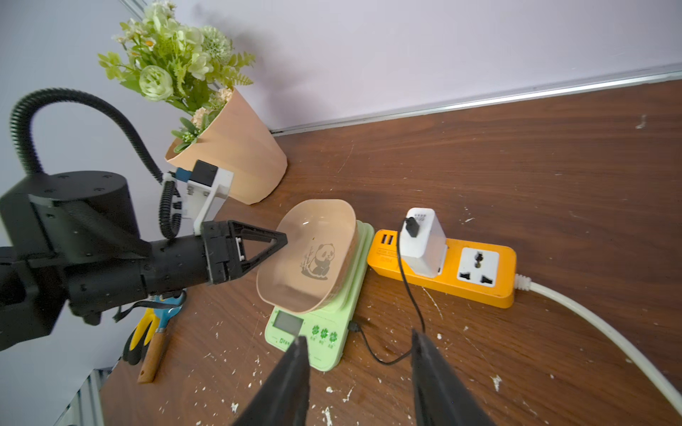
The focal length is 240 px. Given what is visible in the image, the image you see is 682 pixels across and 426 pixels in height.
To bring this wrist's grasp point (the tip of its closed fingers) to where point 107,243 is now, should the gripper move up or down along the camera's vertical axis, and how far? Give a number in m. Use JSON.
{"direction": "up", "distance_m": 0.027}

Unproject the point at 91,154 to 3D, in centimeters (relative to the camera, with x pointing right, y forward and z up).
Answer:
(-56.7, 51.8, 12.2)

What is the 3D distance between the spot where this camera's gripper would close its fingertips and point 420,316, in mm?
193

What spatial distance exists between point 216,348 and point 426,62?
569 millimetres

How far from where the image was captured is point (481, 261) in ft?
0.78

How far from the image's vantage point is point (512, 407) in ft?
0.64

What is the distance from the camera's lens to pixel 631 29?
0.26m

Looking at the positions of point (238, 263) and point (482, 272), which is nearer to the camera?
point (482, 272)

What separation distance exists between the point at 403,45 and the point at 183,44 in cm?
37.2

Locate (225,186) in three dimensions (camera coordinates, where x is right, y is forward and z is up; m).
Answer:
(-0.162, 0.303, 0.033)

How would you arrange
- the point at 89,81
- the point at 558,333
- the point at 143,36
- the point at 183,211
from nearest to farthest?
the point at 558,333, the point at 183,211, the point at 143,36, the point at 89,81

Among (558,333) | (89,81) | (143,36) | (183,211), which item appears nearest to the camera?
(558,333)

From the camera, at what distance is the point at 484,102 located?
15.05 inches

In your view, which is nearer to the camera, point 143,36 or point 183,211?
point 183,211

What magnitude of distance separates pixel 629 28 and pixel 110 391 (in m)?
1.01

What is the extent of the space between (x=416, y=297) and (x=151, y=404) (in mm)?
507

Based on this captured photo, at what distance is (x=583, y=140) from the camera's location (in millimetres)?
276

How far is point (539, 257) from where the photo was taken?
0.782 feet

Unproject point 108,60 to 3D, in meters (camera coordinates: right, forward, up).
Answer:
(-0.388, 0.379, 0.228)

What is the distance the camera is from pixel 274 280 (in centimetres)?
34.4

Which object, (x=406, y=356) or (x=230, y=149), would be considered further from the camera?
(x=230, y=149)

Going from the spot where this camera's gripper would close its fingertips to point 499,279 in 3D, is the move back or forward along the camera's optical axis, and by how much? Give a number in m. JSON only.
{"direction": "forward", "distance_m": 0.125}

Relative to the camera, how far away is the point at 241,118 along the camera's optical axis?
0.48 m

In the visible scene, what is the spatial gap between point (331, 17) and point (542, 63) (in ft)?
1.06

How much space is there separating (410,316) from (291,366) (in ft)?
0.71

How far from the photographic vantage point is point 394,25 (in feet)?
1.20

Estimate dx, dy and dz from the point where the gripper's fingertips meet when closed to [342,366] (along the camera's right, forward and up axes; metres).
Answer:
(-0.013, 0.188, -0.117)
